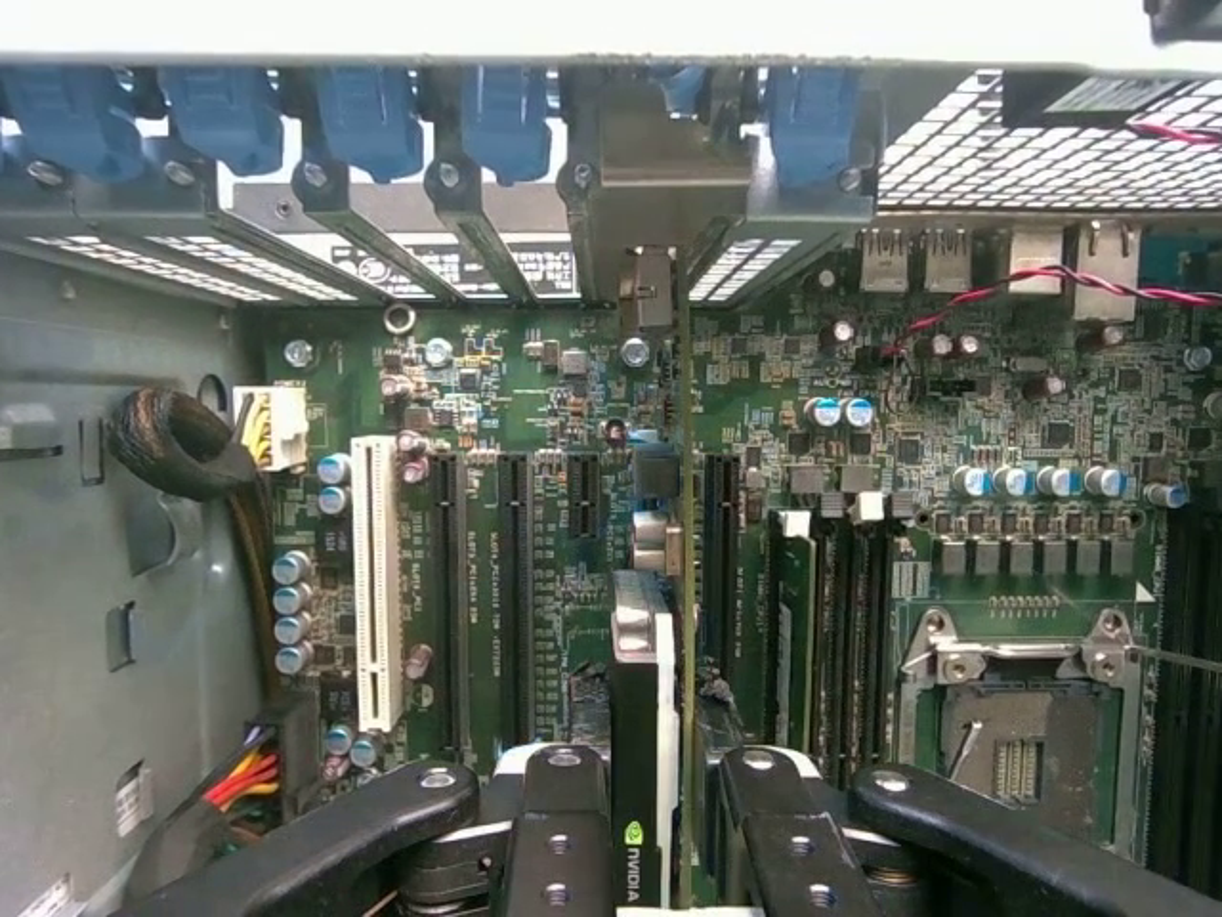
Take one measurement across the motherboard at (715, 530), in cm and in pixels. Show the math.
Physical size: about 27.5 cm
Opposite edges: (273, 493), (1164, 568)
Apparent size = sqrt((1164 - 273)^2 + (568 - 493)^2) = 894 px
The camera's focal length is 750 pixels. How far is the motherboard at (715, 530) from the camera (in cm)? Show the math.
Depth = focal length * physical size / apparent size = 750 * 27.5 / 894 = 23.1 cm
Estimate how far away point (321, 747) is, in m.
0.227
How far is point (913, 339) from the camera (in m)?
0.222
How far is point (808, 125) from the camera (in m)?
0.102
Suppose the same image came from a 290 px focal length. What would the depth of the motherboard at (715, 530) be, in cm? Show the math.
Depth = focal length * physical size / apparent size = 290 * 27.5 / 894 = 8.9 cm
